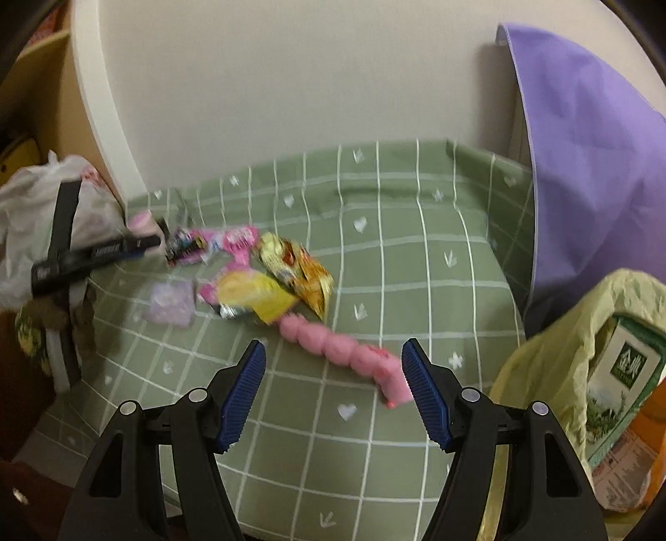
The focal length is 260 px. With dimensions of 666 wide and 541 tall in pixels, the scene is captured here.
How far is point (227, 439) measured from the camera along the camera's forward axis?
0.062 meters

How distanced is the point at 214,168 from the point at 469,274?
38.1cm

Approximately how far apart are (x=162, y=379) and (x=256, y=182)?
0.283 m

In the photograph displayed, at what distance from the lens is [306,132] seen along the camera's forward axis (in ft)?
0.952

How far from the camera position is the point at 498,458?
12.1cm

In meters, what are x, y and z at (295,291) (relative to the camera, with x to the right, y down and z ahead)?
(-0.037, 0.011, 0.253)

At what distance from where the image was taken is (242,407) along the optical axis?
3.15 inches

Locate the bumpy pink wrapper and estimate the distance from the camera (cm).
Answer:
(341, 351), 20.4 cm

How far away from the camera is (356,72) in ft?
0.726

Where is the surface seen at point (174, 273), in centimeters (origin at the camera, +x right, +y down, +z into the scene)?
(-22.9, -1.0, 32.0)

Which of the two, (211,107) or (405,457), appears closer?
(405,457)

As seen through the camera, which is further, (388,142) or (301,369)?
(388,142)

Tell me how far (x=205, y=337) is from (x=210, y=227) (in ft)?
0.654

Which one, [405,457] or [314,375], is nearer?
[405,457]

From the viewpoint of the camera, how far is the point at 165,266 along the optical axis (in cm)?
33.3

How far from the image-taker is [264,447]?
0.175 metres

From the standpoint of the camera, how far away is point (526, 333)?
220mm

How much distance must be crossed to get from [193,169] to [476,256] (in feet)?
1.387
